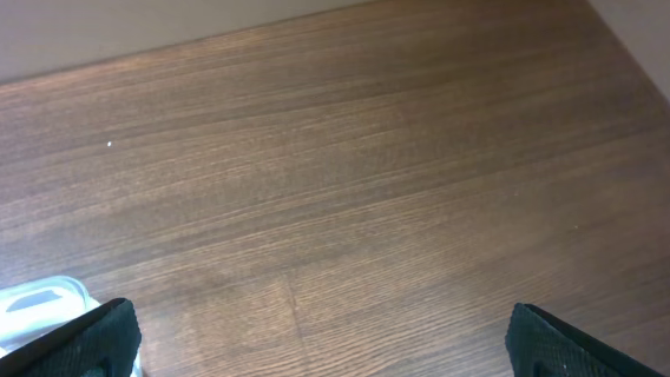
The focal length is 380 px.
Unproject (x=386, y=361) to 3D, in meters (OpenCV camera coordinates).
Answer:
(0.043, 0.146, 0.327)

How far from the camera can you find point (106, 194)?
1.167 ft

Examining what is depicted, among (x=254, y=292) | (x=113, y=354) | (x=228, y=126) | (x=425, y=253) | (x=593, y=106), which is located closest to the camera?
(x=113, y=354)

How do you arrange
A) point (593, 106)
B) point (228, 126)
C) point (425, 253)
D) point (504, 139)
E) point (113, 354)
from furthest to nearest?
point (593, 106) → point (504, 139) → point (228, 126) → point (425, 253) → point (113, 354)

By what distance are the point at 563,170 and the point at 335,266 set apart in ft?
0.879

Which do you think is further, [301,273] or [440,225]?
[440,225]

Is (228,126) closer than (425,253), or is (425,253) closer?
(425,253)

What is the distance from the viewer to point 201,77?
415 mm

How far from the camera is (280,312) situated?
1.093 ft

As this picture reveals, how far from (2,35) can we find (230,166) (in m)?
0.245

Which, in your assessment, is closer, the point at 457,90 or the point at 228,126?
the point at 228,126

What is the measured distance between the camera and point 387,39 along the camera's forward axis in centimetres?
46.0

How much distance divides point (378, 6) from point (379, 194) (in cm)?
25.5

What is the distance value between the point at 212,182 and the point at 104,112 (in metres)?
0.142

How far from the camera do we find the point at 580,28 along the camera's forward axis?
498 mm

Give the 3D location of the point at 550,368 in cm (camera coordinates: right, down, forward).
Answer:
(4.4, 3.7, 8.0)

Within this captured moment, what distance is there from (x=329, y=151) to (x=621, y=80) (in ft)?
1.225

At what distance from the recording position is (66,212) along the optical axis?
346mm

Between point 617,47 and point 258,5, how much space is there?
1.480ft

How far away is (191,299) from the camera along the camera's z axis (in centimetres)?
33.0

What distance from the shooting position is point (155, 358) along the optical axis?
310 millimetres

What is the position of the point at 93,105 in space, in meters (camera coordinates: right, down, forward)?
(-0.254, -0.087, 0.389)

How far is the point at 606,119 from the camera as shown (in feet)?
1.464
